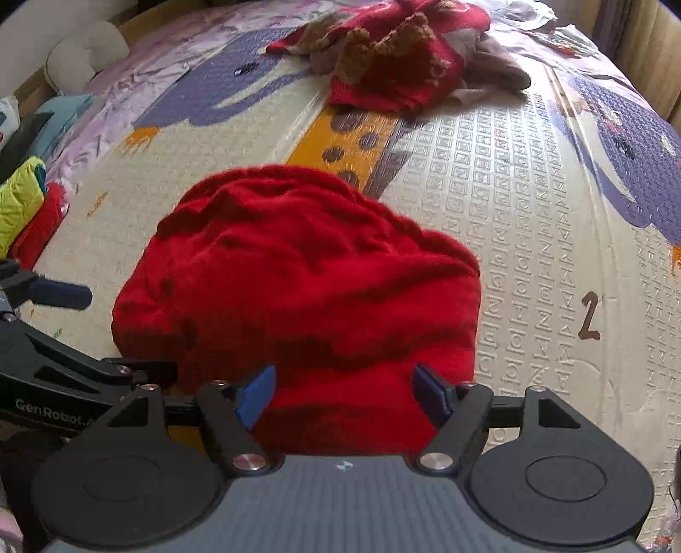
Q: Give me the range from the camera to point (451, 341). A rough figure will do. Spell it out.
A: Twenty centimetres.
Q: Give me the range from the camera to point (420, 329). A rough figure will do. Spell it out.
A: Twenty centimetres.
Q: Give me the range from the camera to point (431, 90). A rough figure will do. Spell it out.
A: Thirty-seven centimetres.
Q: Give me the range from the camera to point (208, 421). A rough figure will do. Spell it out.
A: Seven centimetres.
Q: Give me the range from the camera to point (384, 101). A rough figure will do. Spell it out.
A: Thirty-nine centimetres.
